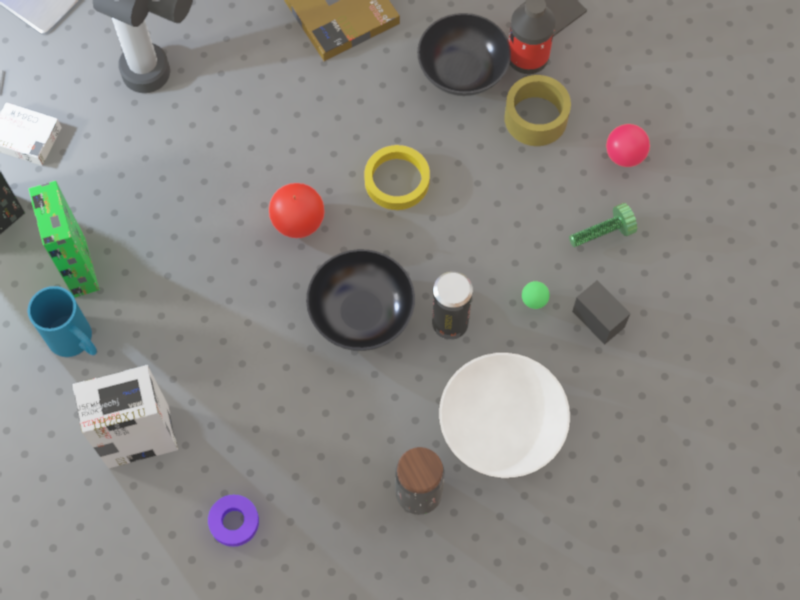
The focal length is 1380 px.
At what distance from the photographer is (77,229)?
6.478ft

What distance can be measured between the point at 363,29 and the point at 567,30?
0.326 meters

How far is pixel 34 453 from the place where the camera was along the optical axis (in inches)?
76.00

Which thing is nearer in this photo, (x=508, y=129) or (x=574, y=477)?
(x=574, y=477)

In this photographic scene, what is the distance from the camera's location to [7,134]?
209.3cm

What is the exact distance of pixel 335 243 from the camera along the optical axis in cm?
205.2

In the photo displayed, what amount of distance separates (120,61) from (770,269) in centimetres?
103.9

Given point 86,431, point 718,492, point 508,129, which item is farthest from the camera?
point 508,129

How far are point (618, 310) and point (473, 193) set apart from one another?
297 millimetres

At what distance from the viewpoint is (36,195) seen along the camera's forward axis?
1.876 meters

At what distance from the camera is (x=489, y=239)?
2054 mm

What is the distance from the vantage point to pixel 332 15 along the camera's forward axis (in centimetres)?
217.7

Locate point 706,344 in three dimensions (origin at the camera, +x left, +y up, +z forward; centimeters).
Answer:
(-44.3, -6.4, 198.9)

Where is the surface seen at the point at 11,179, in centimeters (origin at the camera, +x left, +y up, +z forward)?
(59.2, 18.4, 209.5)

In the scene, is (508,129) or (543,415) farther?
(508,129)

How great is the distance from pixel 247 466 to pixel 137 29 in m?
0.661

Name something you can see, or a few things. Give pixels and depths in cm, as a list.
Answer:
- box (63, 239): 185.1 cm

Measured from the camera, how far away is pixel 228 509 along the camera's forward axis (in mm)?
1884
